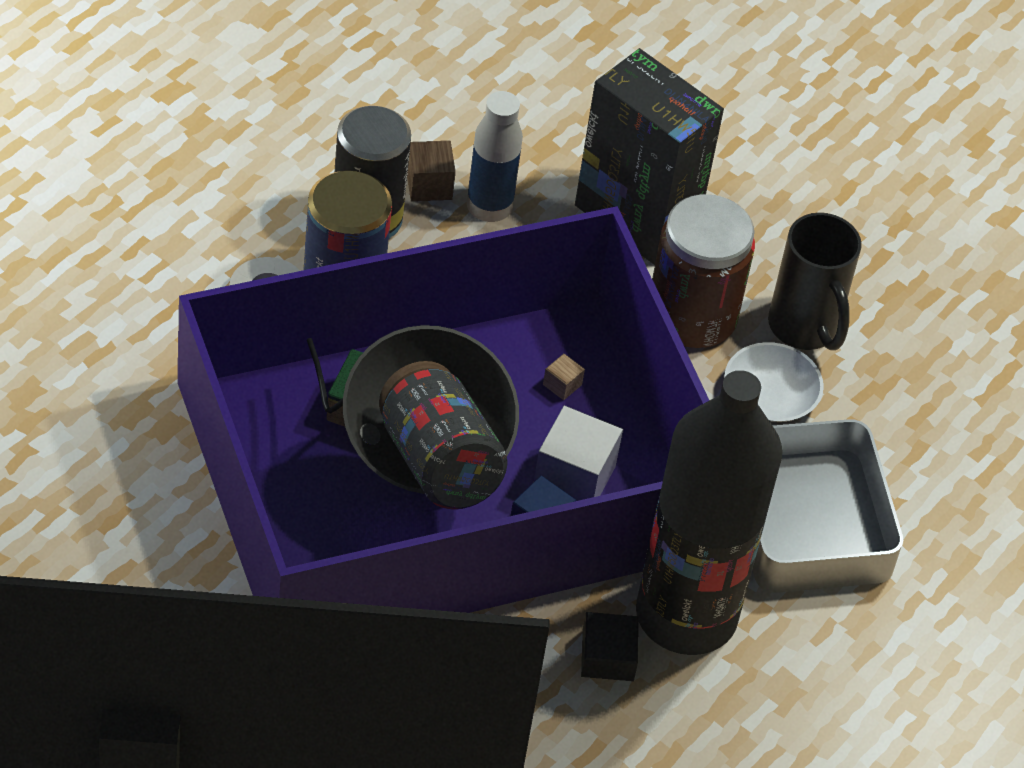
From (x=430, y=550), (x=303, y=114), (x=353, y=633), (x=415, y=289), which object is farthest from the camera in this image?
(x=303, y=114)

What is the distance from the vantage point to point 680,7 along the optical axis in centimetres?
317.4

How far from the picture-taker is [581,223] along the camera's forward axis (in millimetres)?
2834

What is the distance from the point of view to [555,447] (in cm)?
274.9

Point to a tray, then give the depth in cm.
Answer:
(828, 512), 280.3 cm

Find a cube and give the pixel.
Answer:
(579, 454)

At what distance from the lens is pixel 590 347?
9.490ft

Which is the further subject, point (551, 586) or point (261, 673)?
point (551, 586)

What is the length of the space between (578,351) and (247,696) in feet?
2.326

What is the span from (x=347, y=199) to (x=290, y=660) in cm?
69.5

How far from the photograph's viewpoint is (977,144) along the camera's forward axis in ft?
10.160

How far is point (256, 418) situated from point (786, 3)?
29.40 inches

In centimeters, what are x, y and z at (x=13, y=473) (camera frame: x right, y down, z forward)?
(-42.6, 7.6, 275.1)

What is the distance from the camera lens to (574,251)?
286.2cm

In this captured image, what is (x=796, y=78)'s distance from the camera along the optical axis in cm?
312.9

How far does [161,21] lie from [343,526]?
0.618 meters

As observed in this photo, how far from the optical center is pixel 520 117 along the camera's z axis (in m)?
3.063

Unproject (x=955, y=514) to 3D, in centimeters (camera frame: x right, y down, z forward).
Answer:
(38.8, 11.4, 281.8)

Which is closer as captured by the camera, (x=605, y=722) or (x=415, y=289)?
(x=605, y=722)
